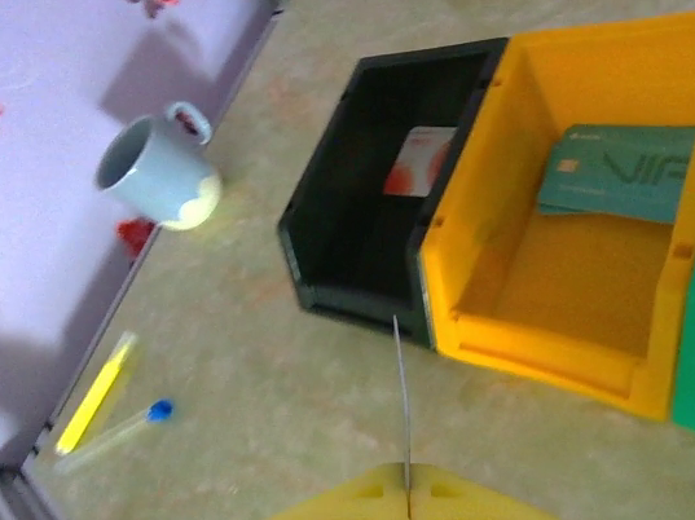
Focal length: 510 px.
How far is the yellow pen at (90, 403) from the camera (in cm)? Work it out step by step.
Actual size: about 13.2 cm
Edges: (60, 454), (132, 334)
Size in the image = sqrt((132 - 60)^2 + (454 - 334)^2) = 140 px
Distance = focal length * actual size / size in the image = 510 * 13.2 / 140 = 48.1 cm
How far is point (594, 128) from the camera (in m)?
0.31
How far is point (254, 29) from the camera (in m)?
0.73
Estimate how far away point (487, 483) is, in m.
0.27
